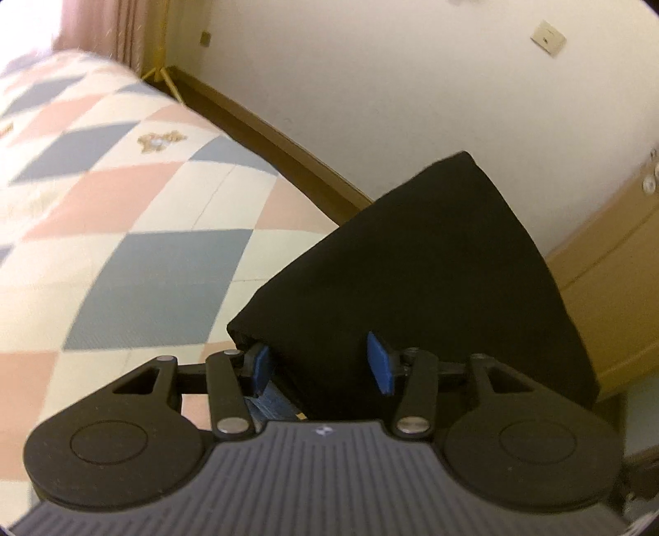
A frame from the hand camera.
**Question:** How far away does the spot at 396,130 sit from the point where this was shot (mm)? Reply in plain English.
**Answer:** Looks like 1076 millimetres.

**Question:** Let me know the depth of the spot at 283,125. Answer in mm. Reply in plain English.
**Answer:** The depth is 1350 millimetres.

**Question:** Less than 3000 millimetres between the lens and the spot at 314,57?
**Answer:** yes

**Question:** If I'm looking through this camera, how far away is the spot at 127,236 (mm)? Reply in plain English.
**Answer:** Maybe 214 millimetres.

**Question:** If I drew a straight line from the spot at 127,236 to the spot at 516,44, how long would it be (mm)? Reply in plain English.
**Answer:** Around 1122 millimetres.

